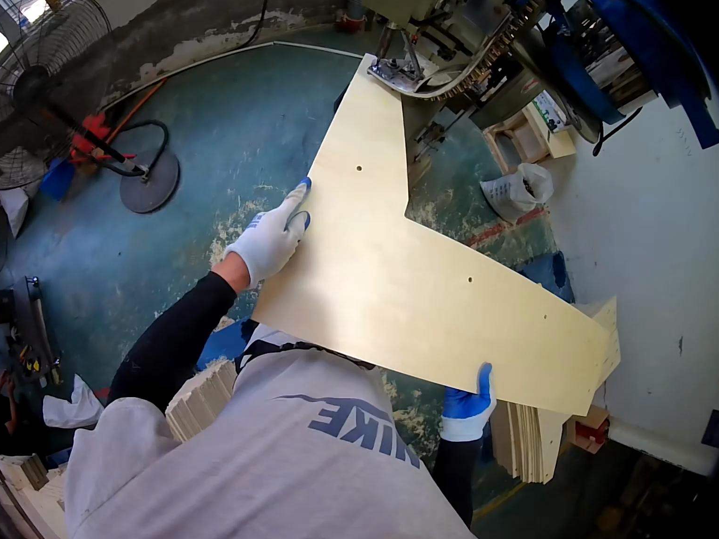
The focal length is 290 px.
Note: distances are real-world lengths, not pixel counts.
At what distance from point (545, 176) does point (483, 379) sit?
1406mm

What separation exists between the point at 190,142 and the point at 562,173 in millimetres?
2364

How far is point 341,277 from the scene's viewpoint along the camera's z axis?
0.395 metres

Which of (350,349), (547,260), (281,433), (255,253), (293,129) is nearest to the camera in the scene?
(281,433)

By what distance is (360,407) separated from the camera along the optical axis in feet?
1.053

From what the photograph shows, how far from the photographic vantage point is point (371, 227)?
414 millimetres

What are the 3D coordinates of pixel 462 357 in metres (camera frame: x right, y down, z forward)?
(0.171, 0.140, 0.431)

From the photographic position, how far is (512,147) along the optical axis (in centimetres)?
177.4

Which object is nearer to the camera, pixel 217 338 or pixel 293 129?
pixel 217 338

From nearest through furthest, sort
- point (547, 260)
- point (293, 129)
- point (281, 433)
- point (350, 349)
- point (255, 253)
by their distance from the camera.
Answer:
point (281, 433) < point (255, 253) < point (350, 349) < point (293, 129) < point (547, 260)

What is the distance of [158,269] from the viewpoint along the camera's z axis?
128.1 centimetres

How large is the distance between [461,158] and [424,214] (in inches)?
19.24

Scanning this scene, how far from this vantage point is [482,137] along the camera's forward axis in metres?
1.710

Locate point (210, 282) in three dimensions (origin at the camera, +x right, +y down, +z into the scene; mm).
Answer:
(-181, 16, 316)

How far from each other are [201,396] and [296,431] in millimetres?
766

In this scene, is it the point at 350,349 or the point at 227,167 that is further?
the point at 227,167

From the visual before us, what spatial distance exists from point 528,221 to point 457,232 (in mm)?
631

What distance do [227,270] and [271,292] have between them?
0.075 meters

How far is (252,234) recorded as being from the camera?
34.3 cm

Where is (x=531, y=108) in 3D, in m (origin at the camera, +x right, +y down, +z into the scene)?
(1.028, -0.912, 1.238)

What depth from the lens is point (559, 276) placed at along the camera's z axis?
1609mm

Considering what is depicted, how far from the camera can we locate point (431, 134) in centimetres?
110.1

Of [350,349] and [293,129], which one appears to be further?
[293,129]
